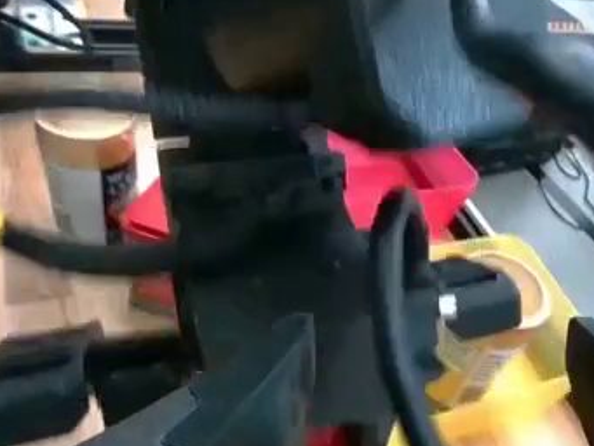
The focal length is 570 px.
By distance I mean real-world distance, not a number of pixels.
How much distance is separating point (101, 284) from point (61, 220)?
0.05 metres

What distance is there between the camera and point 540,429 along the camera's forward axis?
15.04 inches

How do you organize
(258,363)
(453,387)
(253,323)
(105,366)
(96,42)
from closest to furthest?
(258,363), (253,323), (105,366), (453,387), (96,42)

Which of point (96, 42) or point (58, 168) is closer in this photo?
point (58, 168)

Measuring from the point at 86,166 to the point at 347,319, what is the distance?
285 mm

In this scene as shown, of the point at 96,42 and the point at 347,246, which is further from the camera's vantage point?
the point at 96,42

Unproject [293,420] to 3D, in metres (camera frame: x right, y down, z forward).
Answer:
(0.000, 0.034, 0.099)

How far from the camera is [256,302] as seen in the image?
158mm

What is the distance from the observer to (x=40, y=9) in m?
0.65

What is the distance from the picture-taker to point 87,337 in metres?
0.21

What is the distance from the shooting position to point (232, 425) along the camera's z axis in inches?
2.83

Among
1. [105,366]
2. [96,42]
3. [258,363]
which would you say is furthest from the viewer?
[96,42]

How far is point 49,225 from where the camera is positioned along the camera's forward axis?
46.9 cm

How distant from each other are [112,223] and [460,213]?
293 mm

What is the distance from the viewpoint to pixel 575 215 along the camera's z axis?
2.03 m

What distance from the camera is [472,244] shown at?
41.9 centimetres

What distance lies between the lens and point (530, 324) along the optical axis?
30.6cm

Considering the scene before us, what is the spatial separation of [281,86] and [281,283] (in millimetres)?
53

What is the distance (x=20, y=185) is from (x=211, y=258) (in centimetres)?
38.5

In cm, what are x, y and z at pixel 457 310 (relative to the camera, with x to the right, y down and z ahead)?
(6.0, 3.3, 20.4)

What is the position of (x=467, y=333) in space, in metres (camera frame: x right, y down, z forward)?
(0.066, 0.043, 0.210)

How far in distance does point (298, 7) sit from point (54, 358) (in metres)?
0.14

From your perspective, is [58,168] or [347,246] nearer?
[347,246]
